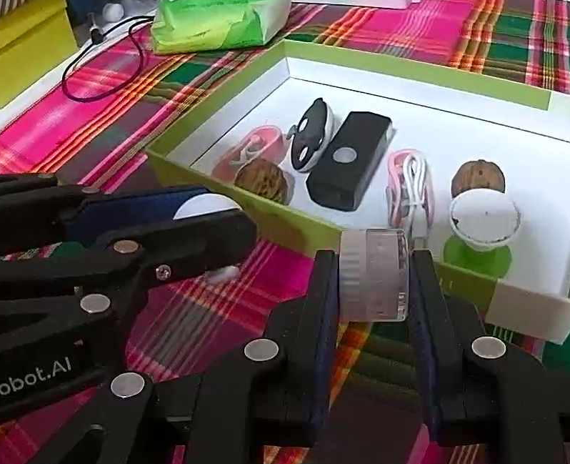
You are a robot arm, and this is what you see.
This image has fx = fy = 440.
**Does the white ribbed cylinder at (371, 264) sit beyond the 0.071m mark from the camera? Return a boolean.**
true

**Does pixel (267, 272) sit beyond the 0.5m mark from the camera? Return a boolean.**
false

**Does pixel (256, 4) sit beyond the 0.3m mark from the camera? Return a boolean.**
true

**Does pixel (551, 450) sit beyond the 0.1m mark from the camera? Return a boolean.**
false

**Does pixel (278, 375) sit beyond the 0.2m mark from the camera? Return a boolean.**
false

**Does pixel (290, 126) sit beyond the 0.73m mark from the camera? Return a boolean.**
false

